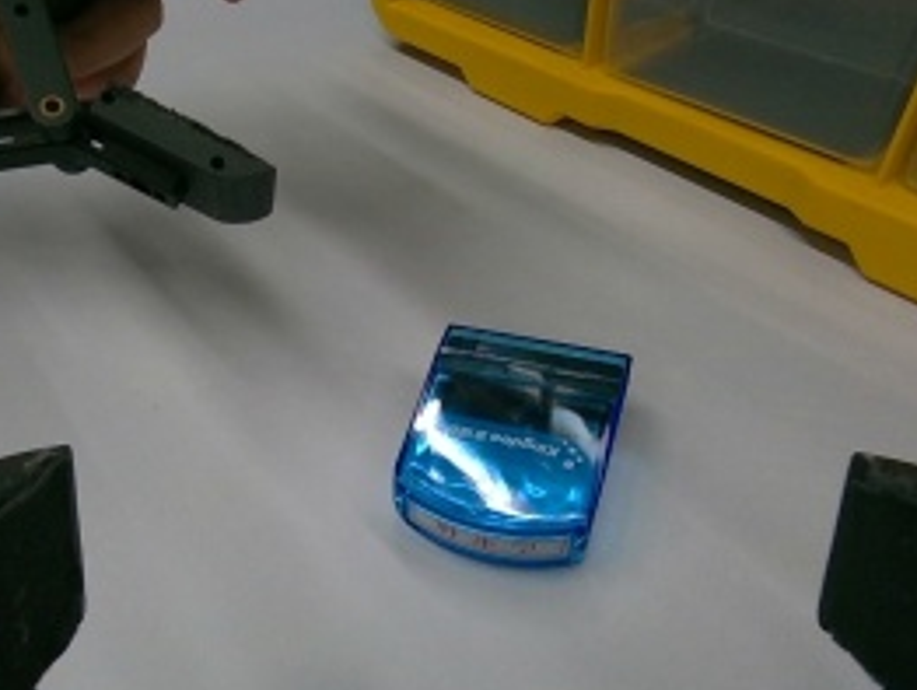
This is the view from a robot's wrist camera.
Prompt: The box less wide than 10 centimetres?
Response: yes

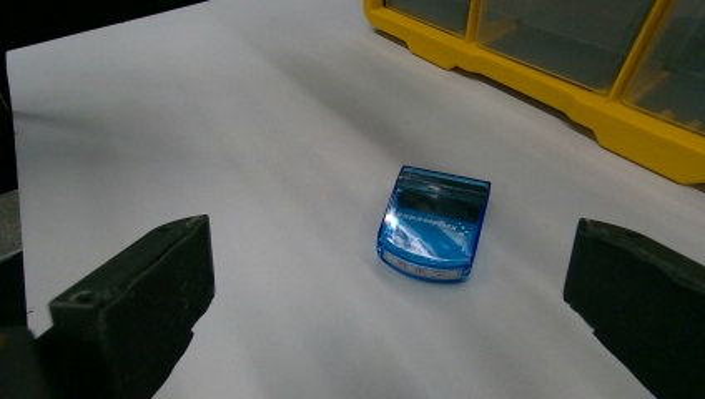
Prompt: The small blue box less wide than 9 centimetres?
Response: yes

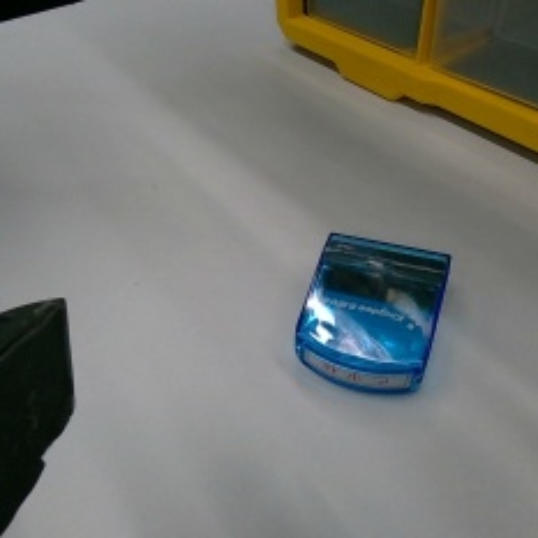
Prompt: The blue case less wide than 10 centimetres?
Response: yes

